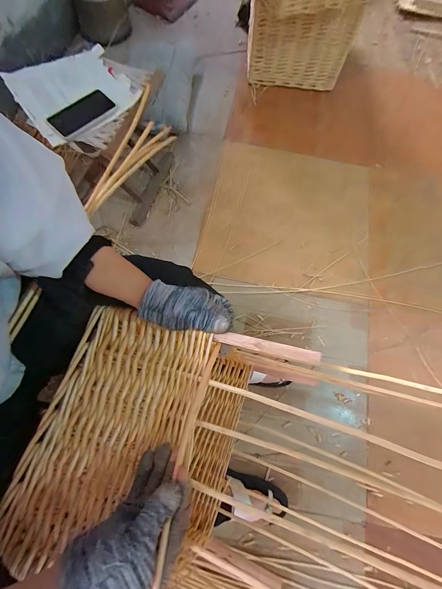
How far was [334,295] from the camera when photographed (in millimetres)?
852

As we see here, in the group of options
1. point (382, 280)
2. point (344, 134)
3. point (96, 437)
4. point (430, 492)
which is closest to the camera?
point (96, 437)

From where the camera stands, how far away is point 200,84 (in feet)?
3.27

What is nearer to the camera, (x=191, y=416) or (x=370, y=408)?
(x=191, y=416)

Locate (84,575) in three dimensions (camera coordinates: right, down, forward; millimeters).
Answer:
(-106, 218, 205)

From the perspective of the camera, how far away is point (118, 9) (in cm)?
102.9

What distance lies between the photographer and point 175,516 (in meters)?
0.24

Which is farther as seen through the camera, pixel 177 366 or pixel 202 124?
pixel 202 124

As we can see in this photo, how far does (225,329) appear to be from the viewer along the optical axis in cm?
32.5

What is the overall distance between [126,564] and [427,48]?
6.904 ft

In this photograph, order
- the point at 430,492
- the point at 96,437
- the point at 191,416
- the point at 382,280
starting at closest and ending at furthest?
1. the point at 191,416
2. the point at 96,437
3. the point at 430,492
4. the point at 382,280

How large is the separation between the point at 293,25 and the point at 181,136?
501 mm

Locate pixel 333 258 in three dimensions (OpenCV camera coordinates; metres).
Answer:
(0.376, -0.120, 0.884)

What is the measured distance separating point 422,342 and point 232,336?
0.78 metres

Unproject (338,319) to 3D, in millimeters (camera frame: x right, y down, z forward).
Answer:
(368, 79, 827)

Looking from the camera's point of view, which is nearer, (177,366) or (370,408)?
(177,366)

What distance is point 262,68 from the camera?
1048 mm

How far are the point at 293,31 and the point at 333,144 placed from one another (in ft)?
1.49

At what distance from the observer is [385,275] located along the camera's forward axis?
0.88 meters

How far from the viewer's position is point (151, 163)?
887 mm

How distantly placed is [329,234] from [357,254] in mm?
114

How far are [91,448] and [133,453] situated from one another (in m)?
0.06

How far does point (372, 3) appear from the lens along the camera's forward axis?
1214mm
